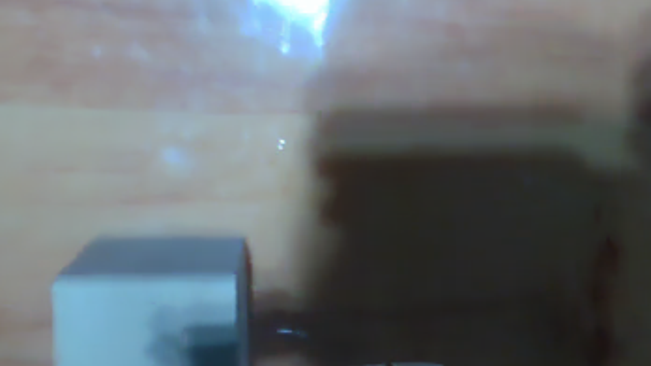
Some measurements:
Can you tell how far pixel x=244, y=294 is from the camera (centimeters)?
Around 28.6 centimeters.
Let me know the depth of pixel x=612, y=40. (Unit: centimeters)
Estimated at 30.9 centimeters.
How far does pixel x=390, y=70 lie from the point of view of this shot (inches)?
Its depth is about 12.1 inches.
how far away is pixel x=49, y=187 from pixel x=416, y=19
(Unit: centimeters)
Straight line: 14.8 centimeters.
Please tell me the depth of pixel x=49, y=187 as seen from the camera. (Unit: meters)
Maybe 0.312 meters.
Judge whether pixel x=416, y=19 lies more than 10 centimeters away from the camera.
Yes.
